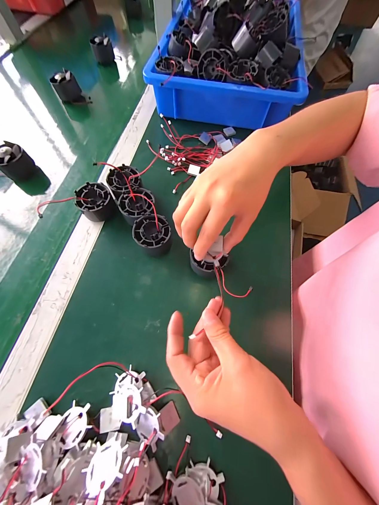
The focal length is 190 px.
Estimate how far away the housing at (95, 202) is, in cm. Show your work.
Edge pixels: (75, 203), (115, 204)
Physical span ≈ 6.3 cm
Span in the image = sqrt((115 - 75)^2 + (204 - 203)^2) = 40 px
Depth = focal length * physical span / span in the image = 190 * 6.3 / 40 = 29.9 cm
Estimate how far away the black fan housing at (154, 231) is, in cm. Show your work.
Edge pixels: (132, 231), (171, 231)
Physical span ≈ 5.7 cm
Span in the image = 171 - 132 = 39 px
Depth = focal length * physical span / span in the image = 190 * 5.7 / 39 = 27.8 cm
